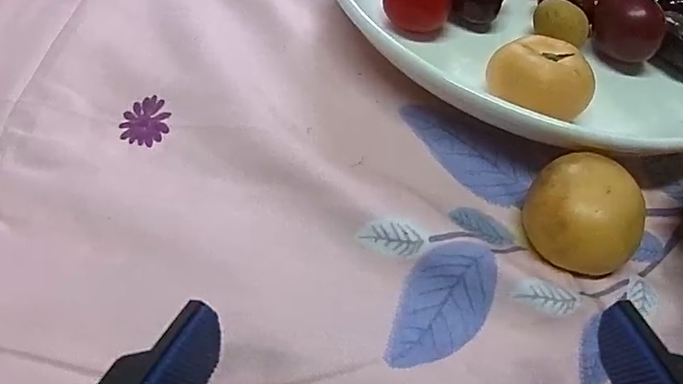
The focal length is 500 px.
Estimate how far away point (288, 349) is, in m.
0.146
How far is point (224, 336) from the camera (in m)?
0.145
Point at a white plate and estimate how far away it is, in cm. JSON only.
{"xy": [653, 113], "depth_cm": 22.9}
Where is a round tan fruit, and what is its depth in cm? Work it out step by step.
Position in the image: (585, 208)
Edges: (564, 269), (607, 158)
Size in pixels = √((607 - 564)² + (269 - 158)²) = 119 px
Real size ≈ 4.2 cm
Depth = focal length · real size / size in pixels = 500 · 4.2 / 119 = 17.6 cm
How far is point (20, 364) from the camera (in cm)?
12.1
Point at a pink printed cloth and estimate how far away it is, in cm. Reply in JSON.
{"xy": [124, 105], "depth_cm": 19.8}
